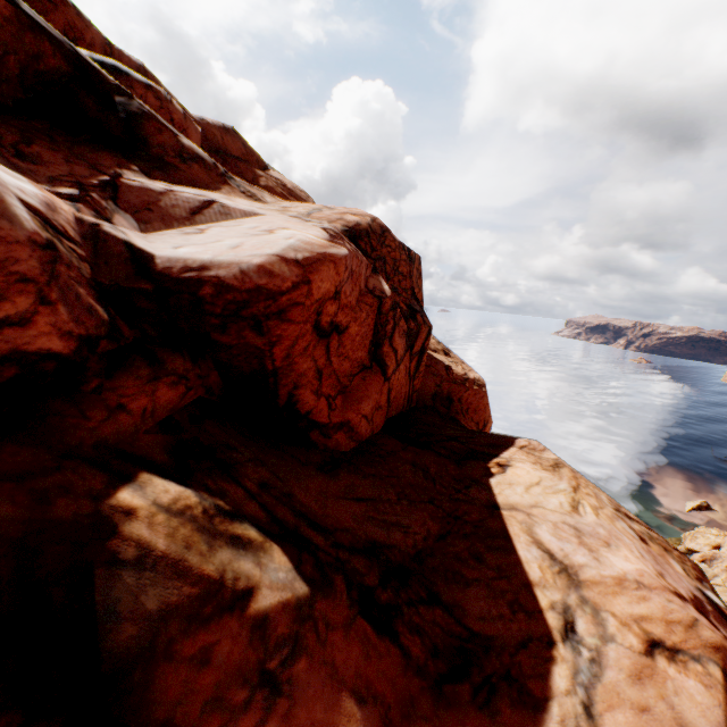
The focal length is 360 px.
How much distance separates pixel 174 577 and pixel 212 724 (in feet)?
5.61

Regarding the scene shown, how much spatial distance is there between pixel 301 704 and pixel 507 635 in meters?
3.78

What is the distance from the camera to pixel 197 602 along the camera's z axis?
182 inches

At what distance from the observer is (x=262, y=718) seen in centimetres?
460

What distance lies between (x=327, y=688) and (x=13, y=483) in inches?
195

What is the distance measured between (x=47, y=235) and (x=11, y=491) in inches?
176

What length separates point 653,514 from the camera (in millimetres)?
38375

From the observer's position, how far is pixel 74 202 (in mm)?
8008

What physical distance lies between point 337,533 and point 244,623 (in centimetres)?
266

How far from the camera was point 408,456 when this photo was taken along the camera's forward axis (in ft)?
36.0

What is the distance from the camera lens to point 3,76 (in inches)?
419

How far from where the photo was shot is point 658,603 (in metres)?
6.98

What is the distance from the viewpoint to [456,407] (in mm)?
20688

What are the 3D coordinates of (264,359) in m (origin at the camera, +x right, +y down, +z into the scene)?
(-2.29, -0.09, 8.38)

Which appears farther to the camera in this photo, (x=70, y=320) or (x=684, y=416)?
(x=684, y=416)

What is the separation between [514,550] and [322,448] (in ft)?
17.0

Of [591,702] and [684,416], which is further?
[684,416]

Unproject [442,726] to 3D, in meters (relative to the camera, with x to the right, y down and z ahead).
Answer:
(1.16, 5.33, 5.34)

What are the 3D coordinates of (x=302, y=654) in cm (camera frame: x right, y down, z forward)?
(-87, 417, 521)

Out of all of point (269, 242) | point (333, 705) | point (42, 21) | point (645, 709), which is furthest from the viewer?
point (42, 21)

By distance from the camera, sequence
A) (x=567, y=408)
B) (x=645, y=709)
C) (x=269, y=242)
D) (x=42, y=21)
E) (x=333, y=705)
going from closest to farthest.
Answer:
(x=333, y=705) < (x=645, y=709) < (x=269, y=242) < (x=42, y=21) < (x=567, y=408)

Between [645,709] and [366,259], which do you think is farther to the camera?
[366,259]

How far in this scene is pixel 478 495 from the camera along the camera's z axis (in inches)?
376
